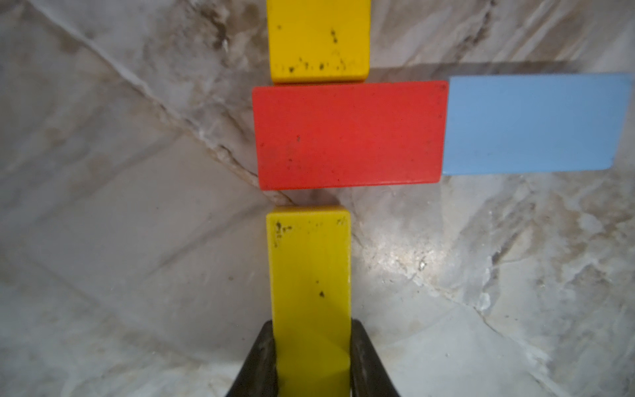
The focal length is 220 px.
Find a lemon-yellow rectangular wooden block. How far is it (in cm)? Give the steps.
Position in the image: (307, 233)
Edges: (272, 303), (350, 301)
Size in the image = sqrt((350 - 272)^2 + (303 - 301)^2) = 78 px
Actual size ≈ 2.7 cm
Distance = focal length * actual size / size in the image = 220 * 2.7 / 78 = 7.6 cm
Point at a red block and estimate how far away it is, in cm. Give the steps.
Position in the image: (338, 135)
Edges: (256, 139), (444, 131)
Size in the image = sqrt((444 - 256)^2 + (139 - 131)^2) = 188 px
Actual size ≈ 5.9 cm
Distance = focal length * actual size / size in the image = 220 * 5.9 / 188 = 6.9 cm
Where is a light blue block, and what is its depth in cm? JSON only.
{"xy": [536, 123], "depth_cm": 7.2}
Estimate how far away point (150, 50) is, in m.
0.07
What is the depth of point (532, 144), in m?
0.07
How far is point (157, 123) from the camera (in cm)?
7.9
